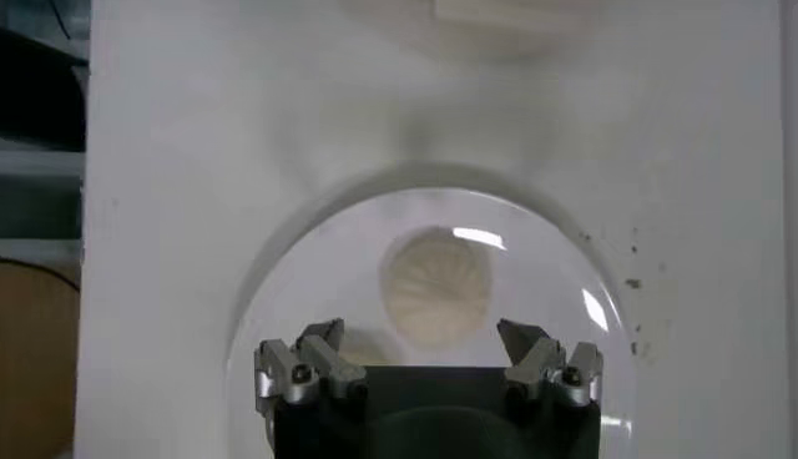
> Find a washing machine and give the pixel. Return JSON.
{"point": null}
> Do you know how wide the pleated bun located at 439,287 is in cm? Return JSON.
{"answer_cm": 9.0}
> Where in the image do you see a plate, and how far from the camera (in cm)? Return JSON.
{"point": [299, 263], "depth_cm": 30.1}
